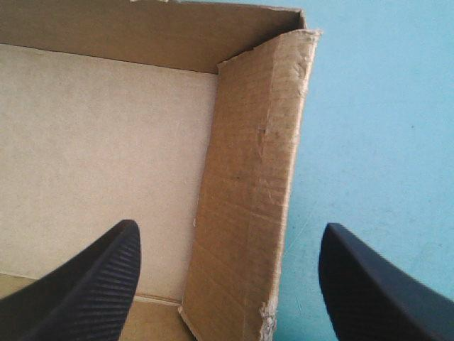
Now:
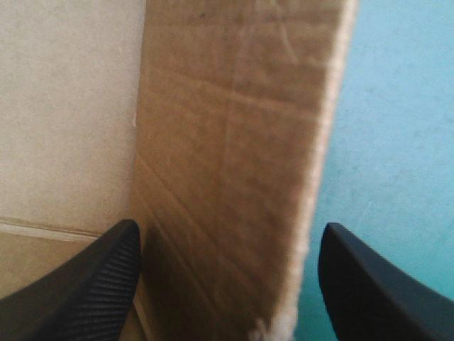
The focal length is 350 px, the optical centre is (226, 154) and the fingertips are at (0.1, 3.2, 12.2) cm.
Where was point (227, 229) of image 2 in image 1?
[249, 270]
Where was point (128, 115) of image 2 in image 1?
[187, 219]
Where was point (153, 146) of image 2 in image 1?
[208, 236]
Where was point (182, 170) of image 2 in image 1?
[226, 247]
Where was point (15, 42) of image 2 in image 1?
[126, 178]
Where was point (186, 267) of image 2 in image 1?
[229, 295]
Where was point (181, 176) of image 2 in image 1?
[226, 250]
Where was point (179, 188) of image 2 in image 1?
[225, 257]
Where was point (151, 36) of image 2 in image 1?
[209, 179]
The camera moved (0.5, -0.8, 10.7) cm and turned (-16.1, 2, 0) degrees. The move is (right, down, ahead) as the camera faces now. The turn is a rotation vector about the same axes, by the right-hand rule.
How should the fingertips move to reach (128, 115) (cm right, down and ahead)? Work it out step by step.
In image 1: (187, 219)
Lens distortion: small
Corrected for the turn = (187, 219) rotated by (16.1, -2, 0) degrees = (175, 120)
Parallax in x = 175 - 128 = 47 px
Pixels from centre = 175 - 226 = -51 px
Depth = (focal length × move right - pixels from centre × move ahead) / parallax = (350 × 0.5 - (-51) × 10.7) / 47 = (175 - (-545.7)) / 47 = 720.7 / 47 = 15.3 cm
Right of the camera = (x - centre x) × depth / focal length = (128 - 226) × 15.3 / 350 = -4.3 cm
Down from the camera = (y - centre y) × depth / focal length = (115 - 154) × 15.3 / 350 = -1.7 cm
From the fingertips = (right, down, depth) - fingertips = (-4.3, -1.7, 15.3) - (0.1, 3.2, 12.2) = (-4.4, -4.9, 3.1) cm
Is that point where the fingertips would close? no
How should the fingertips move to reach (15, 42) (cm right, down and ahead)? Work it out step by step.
In image 1: (126, 178)
Lens distortion: small
Corrected for the turn = (126, 178) rotated by (16.1, -2, 0) degrees = (110, 78)
Parallax in x = 110 - 15 = 95 px
Pixels from centre = 110 - 226 = -116 px
Depth = (focal length × move right - pixels from centre × move ahead) / parallax = (350 × 0.5 - (-116) × 10.7) / 95 = (175 - (-1241.2)) / 95 = 1416.2 / 95 = 14.9 cm
Right of the camera = (x - centre x) × depth / focal length = (15 - 226) × 14.9 / 350 = -9.0 cm
Down from the camera = (y - centre y) × depth / focal length = (42 - 154) × 14.9 / 350 = -4.8 cm
From the fingertips = (right, down, depth) - fingertips = (-9.0, -4.8, 14.9) - (0.1, 3.2, 12.2) = (-9.1, -8.0, 2.7) cm
Is that point where the fingertips would close? no
